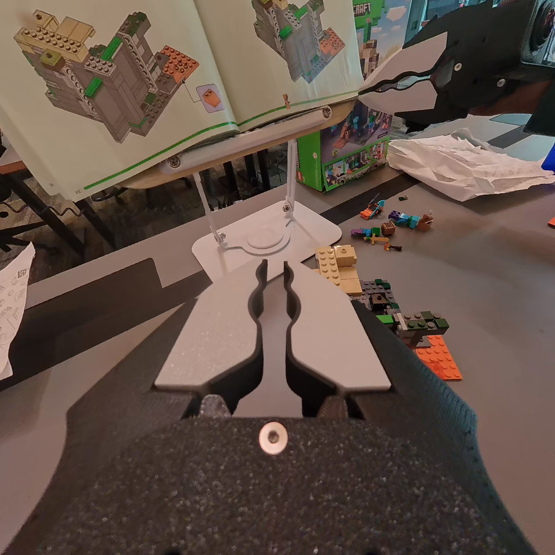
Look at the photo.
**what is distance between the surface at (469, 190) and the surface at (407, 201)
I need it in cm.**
Around 9.1 cm.

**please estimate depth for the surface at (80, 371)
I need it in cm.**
Around 28.0 cm.

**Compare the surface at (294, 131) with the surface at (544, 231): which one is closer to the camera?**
The surface at (294, 131).

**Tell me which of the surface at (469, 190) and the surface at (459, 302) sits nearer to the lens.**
The surface at (459, 302).

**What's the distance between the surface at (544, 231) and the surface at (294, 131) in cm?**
Around 39.2 cm.

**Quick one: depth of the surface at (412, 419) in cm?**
Around 5.6 cm.

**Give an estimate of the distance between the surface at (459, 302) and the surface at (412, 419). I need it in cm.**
Around 29.3 cm.

